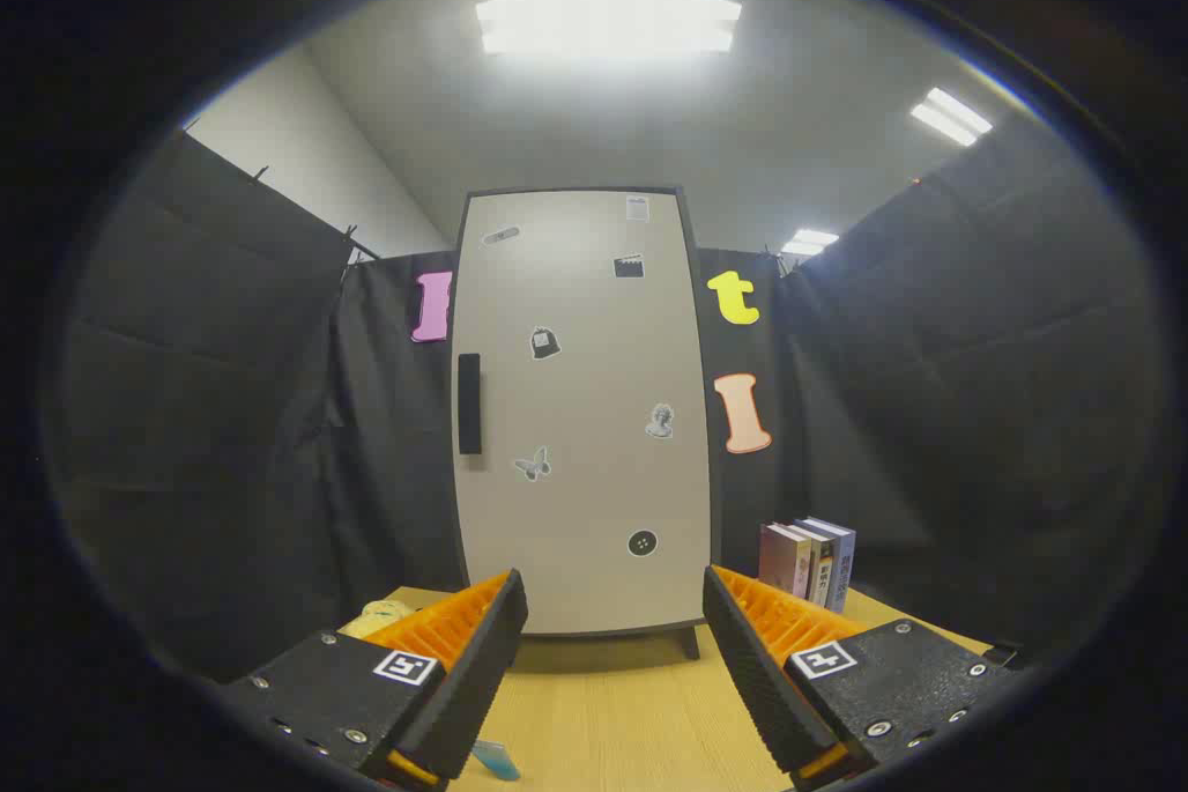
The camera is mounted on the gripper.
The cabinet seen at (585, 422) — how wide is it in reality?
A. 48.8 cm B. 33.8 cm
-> B. 33.8 cm
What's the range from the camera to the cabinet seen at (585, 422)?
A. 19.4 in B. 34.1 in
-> A. 19.4 in
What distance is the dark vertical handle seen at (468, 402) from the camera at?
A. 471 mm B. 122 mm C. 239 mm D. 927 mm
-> A. 471 mm
